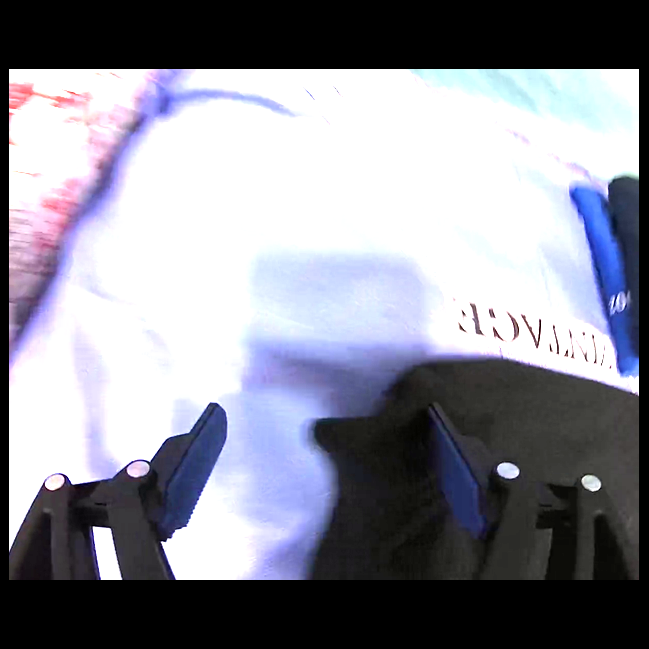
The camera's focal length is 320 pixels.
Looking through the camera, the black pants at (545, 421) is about 141 mm away.
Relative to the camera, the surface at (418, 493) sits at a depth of 130 mm.
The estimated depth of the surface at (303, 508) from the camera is 133 mm.
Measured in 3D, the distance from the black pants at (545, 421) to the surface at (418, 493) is 85 mm.
